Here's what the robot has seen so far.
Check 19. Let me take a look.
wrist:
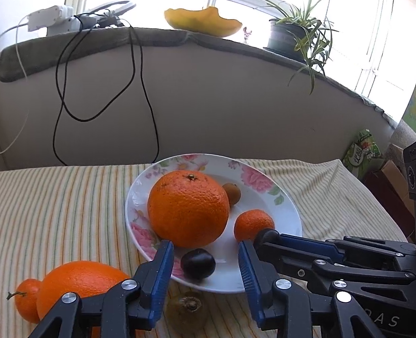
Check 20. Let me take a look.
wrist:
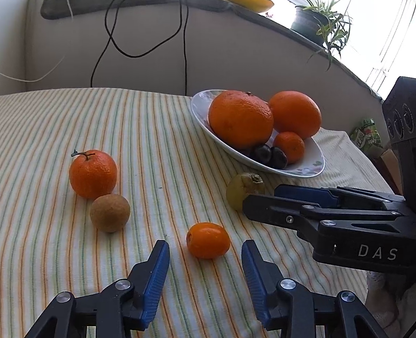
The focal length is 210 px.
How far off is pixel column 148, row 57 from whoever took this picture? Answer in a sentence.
That's 411 mm.

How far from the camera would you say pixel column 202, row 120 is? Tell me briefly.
209 mm from the camera.

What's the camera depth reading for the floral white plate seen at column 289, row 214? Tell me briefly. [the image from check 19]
Maybe 210 mm.

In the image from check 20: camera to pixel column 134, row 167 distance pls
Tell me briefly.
173 mm, roughly.

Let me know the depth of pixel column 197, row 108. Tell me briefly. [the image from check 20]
About 225 mm from the camera.

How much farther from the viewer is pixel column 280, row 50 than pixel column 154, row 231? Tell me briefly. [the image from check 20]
335 mm, approximately.

